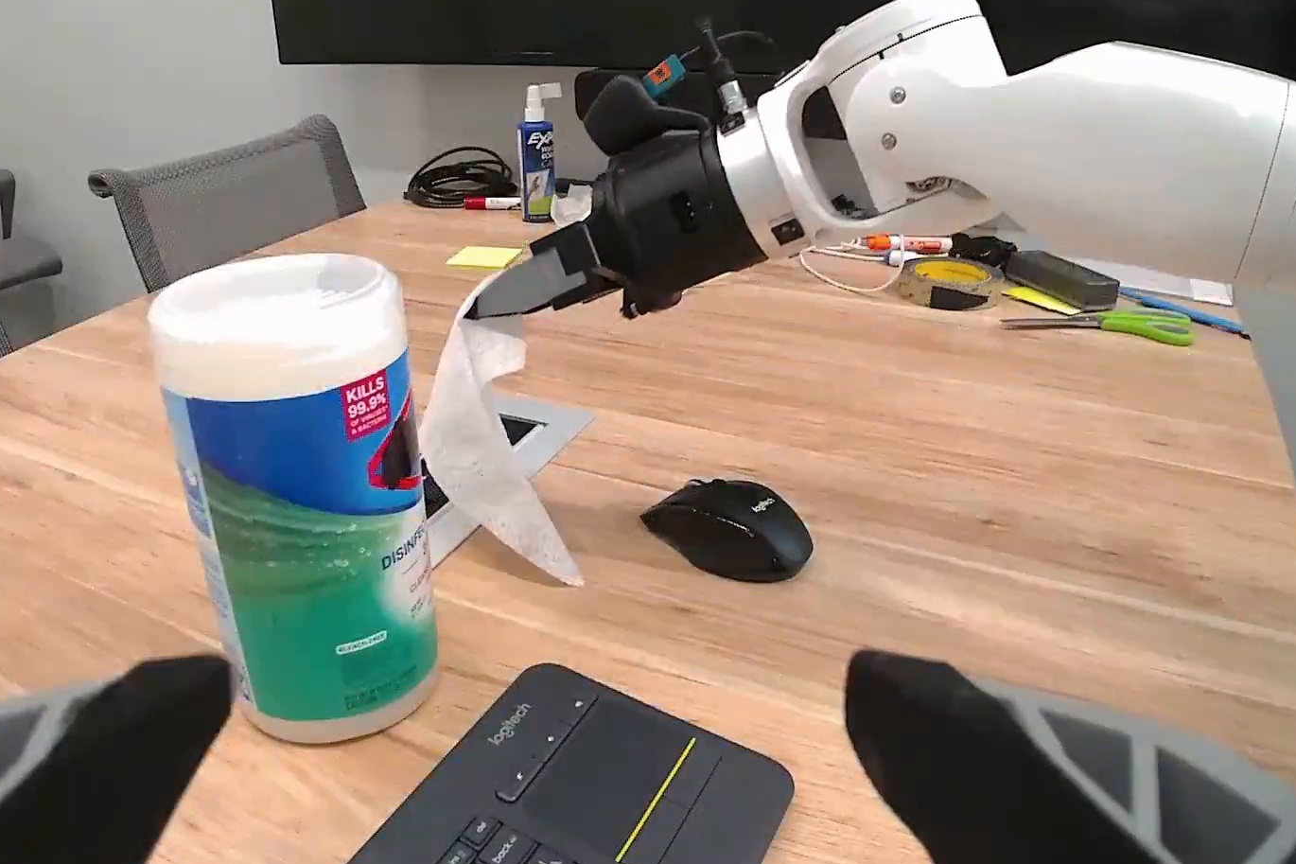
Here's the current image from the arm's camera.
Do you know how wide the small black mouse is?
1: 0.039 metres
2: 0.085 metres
2
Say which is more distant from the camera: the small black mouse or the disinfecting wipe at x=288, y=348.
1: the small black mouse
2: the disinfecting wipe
1
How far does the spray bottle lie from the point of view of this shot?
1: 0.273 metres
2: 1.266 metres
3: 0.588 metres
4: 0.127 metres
2
